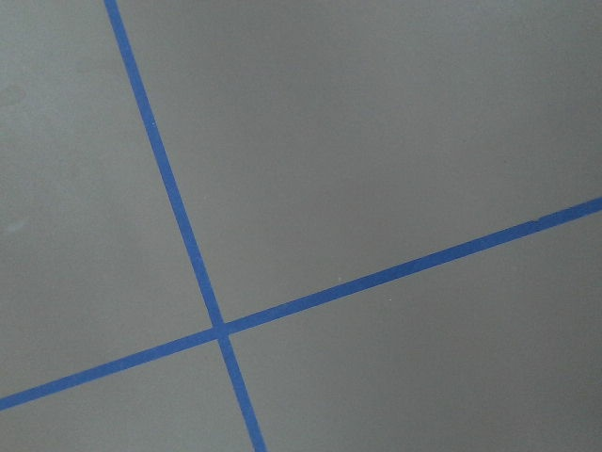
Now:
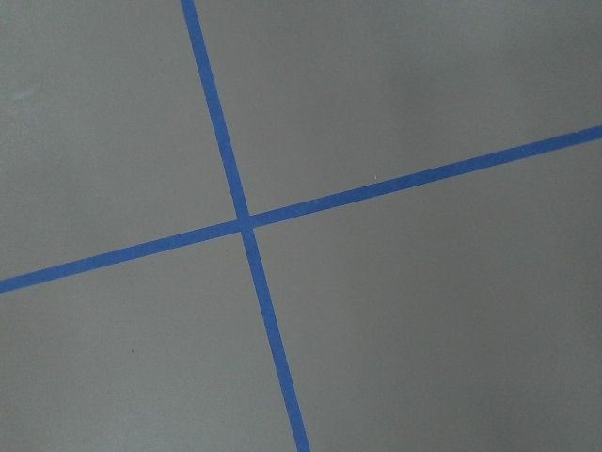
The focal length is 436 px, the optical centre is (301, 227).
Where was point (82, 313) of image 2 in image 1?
[77, 424]
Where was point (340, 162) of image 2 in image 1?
[305, 266]
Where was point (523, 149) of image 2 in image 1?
[484, 240]
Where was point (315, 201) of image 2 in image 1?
[285, 305]
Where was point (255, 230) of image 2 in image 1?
[230, 336]
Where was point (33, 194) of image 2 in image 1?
[28, 316]
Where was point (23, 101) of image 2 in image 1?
[14, 232]
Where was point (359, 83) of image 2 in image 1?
[317, 190]
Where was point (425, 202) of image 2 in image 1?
[391, 300]
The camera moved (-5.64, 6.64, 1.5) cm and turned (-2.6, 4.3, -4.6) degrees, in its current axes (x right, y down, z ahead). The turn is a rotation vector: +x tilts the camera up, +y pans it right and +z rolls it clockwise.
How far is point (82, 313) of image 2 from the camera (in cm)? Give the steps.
Match in image 1: (77, 424)
Lens distortion: small
Corrected for the turn = (77, 424) rotated by (2.6, -4.3, 4.6) degrees = (24, 388)
Parallax in y = 388 − 313 = 75 px
Pixels from centre = 388 − 227 = 161 px
Depth = (focal length × move down − pixels from centre × move ahead) / parallax = (436 × 6.64 − 161 × 1.5) / 75 = (2895.04 − 241.5) / 75 = 2653.54 / 75 = 35.4 cm
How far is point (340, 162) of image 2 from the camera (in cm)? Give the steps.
Match in image 1: (305, 266)
Lens distortion: small
Corrected for the turn = (305, 266) rotated by (2.6, -4.3, 4.6) degrees = (270, 245)
Parallax in y = 245 − 162 = 83 px
Pixels from centre = 245 − 227 = 18 px
Depth = (focal length × move down − pixels from centre × move ahead) / parallax = (436 × 6.64 − 18 × 1.5) / 83 = (2895.04 − 27) / 83 = 2868.04 / 83 = 34.6 cm
